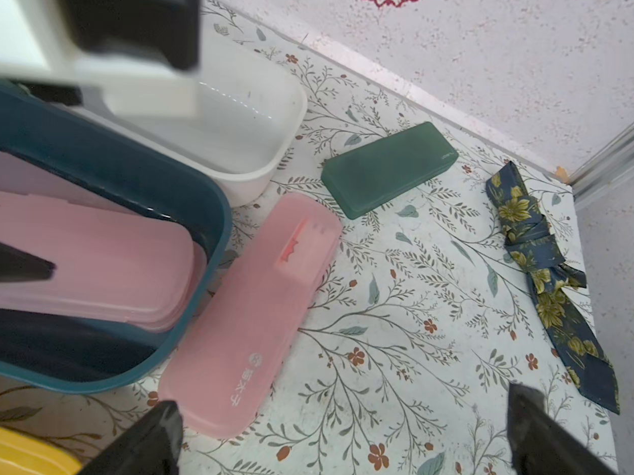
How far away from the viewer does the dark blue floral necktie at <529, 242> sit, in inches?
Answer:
approx. 16.5 in
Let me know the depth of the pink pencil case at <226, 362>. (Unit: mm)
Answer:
approx. 264 mm
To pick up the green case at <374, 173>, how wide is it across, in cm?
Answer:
approx. 7.4 cm
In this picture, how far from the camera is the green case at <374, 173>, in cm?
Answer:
approx. 41.2 cm
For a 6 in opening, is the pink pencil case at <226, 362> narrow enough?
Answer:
yes
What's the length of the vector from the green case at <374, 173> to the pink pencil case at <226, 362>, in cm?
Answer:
approx. 25.3 cm
